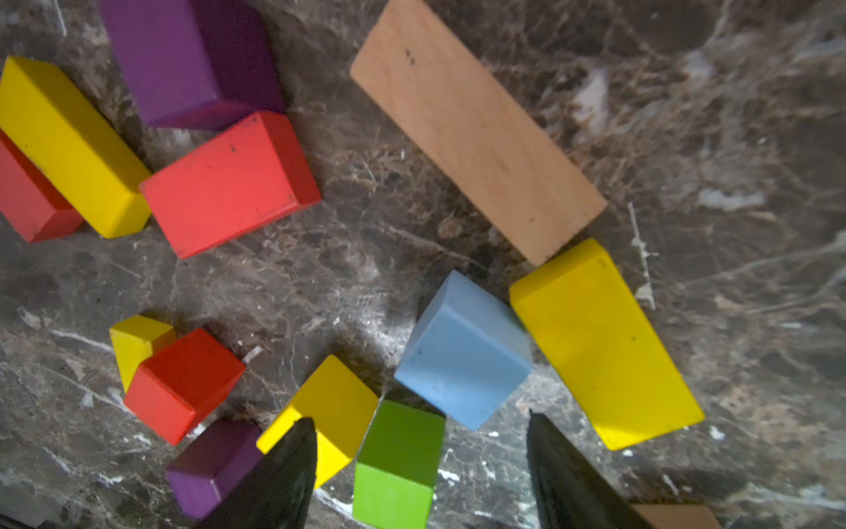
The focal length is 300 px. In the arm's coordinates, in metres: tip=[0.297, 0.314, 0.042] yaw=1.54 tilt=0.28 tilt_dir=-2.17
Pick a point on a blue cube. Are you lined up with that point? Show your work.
Blue cube: pixel (463, 353)
Going straight down, the gripper lands at: (440, 369)
Error right in the image: about 0.011 m
Error up in the image: about 0.029 m
Image right, in the arm's axes = (cos(yaw), sin(yaw)) = (cos(1.54), sin(1.54)) = (0.031, 1.000)
Image up, in the arm's axes = (-sin(yaw), cos(yaw)) = (-1.000, 0.031)
Move = error right * image right + error up * image up = 0.011 * (0.031, 1.000) + 0.029 * (-1.000, 0.031) = (-0.029, 0.012) m
Goal = tip + move = (0.297, 0.314) + (-0.029, 0.012) = (0.268, 0.326) m
Distance to move = sqrt((-0.029)^2 + 0.012^2) = 0.031 m
Lined up (within 0.02 m)? 0.031 >= 0.02, so no
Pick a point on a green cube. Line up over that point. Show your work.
Green cube: pixel (398, 457)
Going straight down, the gripper lands at: (440, 369)
Error right in the image: about -0.011 m
Error up in the image: about -0.021 m
Image right, in the arm's axes = (cos(yaw), sin(yaw)) = (cos(1.54), sin(1.54)) = (0.031, 1.000)
Image up, in the arm's axes = (-sin(yaw), cos(yaw)) = (-1.000, 0.031)
Move = error right * image right + error up * image up = -0.011 * (0.031, 1.000) + (-0.021) * (-1.000, 0.031) = (0.021, -0.012) m
Goal = tip + move = (0.297, 0.314) + (0.021, -0.012) = (0.318, 0.302) m
Distance to move = sqrt(0.021^2 + (-0.012)^2) = 0.024 m
Already lined up (within 0.02 m)? 0.024 >= 0.02, so no
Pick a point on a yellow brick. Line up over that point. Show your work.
Yellow brick: pixel (603, 343)
Going straight down, the gripper lands at: (440, 369)
Error right in the image: about 0.051 m
Error up in the image: about 0.029 m
Image right, in the arm's axes = (cos(yaw), sin(yaw)) = (cos(1.54), sin(1.54)) = (0.031, 1.000)
Image up, in the arm's axes = (-sin(yaw), cos(yaw)) = (-1.000, 0.031)
Move = error right * image right + error up * image up = 0.051 * (0.031, 1.000) + 0.029 * (-1.000, 0.031) = (-0.027, 0.052) m
Goal = tip + move = (0.297, 0.314) + (-0.027, 0.052) = (0.270, 0.366) m
Distance to move = sqrt((-0.027)^2 + 0.052^2) = 0.059 m
Already lined up (within 0.02 m)? 0.059 >= 0.02, so no
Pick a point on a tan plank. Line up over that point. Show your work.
Tan plank: pixel (476, 129)
Going straight down, the gripper lands at: (440, 369)
Error right in the image: about 0.010 m
Error up in the image: about 0.084 m
Image right, in the arm's axes = (cos(yaw), sin(yaw)) = (cos(1.54), sin(1.54)) = (0.031, 1.000)
Image up, in the arm's axes = (-sin(yaw), cos(yaw)) = (-1.000, 0.031)
Move = error right * image right + error up * image up = 0.010 * (0.031, 1.000) + 0.084 * (-1.000, 0.031) = (-0.084, 0.013) m
Goal = tip + move = (0.297, 0.314) + (-0.084, 0.013) = (0.213, 0.327) m
Distance to move = sqrt((-0.084)^2 + 0.013^2) = 0.085 m
Already lined up (within 0.02 m)? 0.085 >= 0.02, so no
